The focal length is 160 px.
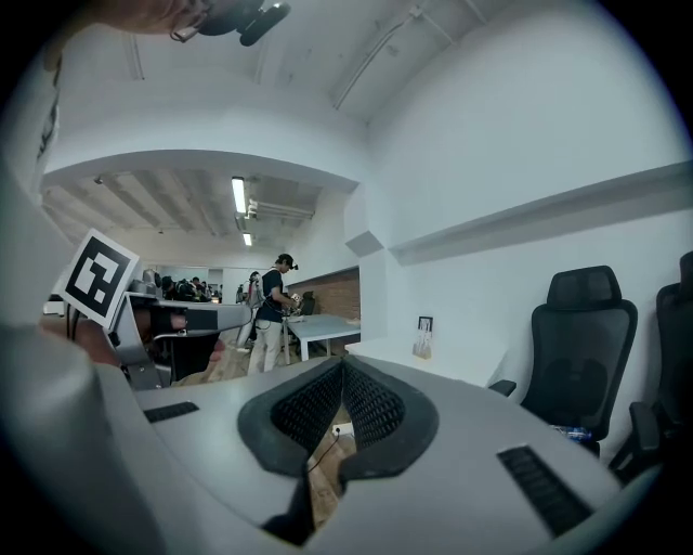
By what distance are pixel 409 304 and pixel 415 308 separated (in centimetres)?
6.1

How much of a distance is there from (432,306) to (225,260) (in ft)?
17.781

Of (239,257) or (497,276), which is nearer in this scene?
(497,276)

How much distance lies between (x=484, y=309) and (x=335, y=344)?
2.045m

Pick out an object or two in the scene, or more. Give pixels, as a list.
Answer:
- card [423, 334]

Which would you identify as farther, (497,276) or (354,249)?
(354,249)

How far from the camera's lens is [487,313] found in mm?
744

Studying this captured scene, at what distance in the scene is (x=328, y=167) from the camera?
1.181 meters

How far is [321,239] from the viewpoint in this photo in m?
2.646

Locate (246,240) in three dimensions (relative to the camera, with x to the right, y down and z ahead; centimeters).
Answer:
(-287.0, -98.7, 423.3)

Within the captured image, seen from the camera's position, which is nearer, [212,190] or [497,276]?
[497,276]

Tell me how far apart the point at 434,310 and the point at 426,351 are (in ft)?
1.416

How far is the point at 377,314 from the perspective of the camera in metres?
1.310

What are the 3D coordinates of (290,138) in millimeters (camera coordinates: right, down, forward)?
(-441, -1086, 1043)

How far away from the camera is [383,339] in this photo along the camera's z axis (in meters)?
1.130

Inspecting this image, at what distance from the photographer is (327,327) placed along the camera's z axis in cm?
164.0

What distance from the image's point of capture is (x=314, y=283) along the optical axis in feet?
10.465

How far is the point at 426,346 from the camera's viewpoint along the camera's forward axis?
2.362 feet
